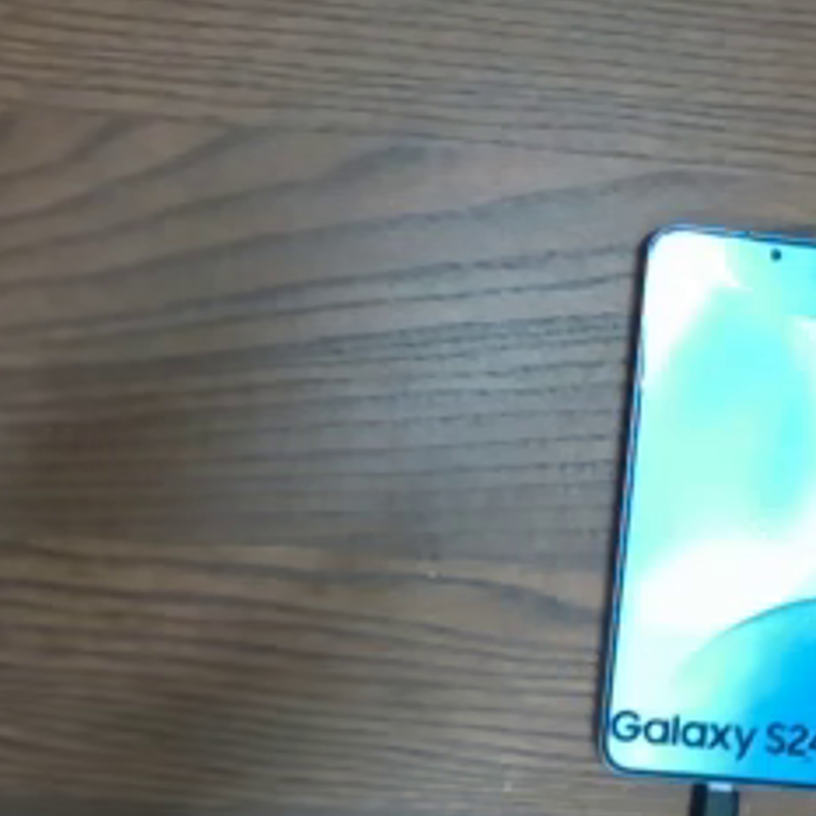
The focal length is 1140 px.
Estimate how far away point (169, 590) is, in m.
0.321
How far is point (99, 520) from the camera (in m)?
0.320
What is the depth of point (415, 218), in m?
0.330
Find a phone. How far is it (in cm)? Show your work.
Pixel: (758, 502)
Edges: (724, 779), (773, 238)
Apparent size = √((773 - 724)² + (779 - 238)²) = 543 px
Actual size ≈ 15.6 cm
Distance = focal length × actual size / apparent size = 1140 × 15.6 / 543 = 32.8 cm
